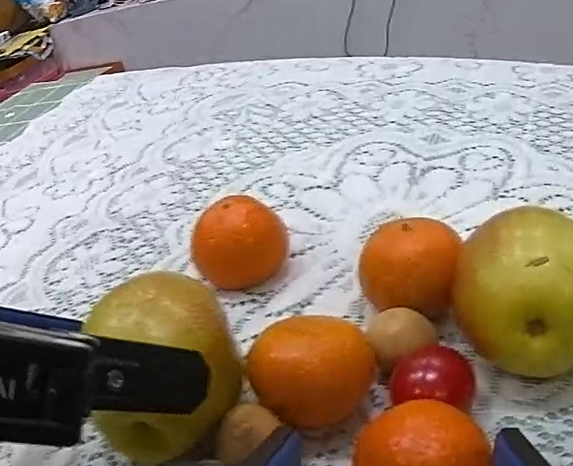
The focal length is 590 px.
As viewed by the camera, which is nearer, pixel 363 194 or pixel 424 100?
pixel 363 194

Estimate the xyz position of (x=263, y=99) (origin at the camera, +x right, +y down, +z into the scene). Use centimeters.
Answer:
(-2.3, -11.6, 51.3)

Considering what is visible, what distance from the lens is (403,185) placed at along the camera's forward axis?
1.110 feet

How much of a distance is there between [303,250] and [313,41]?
1469 millimetres

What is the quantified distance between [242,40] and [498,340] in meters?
1.702

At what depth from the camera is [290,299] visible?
0.905ft

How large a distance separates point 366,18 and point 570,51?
55.2 cm

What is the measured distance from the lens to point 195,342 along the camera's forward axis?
19.1 centimetres

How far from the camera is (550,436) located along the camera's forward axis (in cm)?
18.7

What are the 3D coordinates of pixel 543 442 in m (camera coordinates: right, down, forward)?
(0.089, 0.073, 0.185)

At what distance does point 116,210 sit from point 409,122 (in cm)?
21.3

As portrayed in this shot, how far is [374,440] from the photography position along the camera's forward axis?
0.531ft

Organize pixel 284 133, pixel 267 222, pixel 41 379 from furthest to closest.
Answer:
pixel 284 133, pixel 267 222, pixel 41 379

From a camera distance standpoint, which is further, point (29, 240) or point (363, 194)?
point (29, 240)

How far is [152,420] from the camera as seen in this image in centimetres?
18.1

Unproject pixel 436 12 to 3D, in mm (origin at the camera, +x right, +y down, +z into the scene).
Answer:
(374, -591, 1473)

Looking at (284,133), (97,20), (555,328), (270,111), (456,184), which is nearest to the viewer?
(555,328)

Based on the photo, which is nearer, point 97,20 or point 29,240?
point 29,240

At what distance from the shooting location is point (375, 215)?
31.7cm

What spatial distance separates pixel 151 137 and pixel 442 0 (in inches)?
47.44

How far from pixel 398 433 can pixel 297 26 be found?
1.638m

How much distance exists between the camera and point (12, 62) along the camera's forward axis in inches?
78.40

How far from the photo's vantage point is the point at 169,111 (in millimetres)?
537
